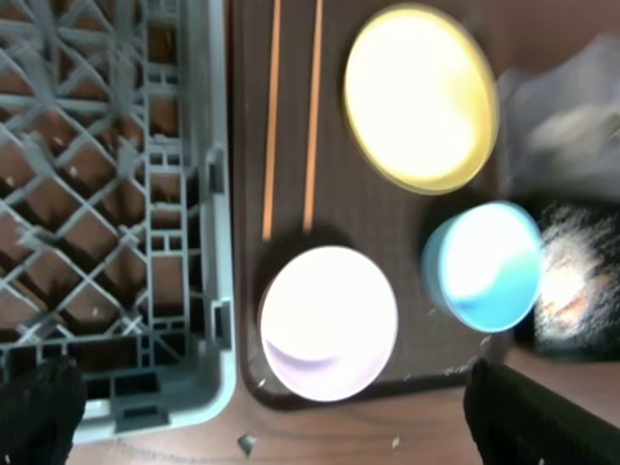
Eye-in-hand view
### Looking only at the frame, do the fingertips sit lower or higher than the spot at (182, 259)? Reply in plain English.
The fingertips are lower in the frame.

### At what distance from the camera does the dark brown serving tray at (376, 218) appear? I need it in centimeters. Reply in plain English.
40.9 cm, roughly.

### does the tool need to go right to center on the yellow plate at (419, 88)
yep

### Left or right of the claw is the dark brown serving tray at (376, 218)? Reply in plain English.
right

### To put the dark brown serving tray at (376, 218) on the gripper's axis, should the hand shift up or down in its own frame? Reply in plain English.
Move the gripper down.

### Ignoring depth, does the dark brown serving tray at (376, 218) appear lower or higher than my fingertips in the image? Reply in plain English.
The dark brown serving tray at (376, 218) is higher in the image.

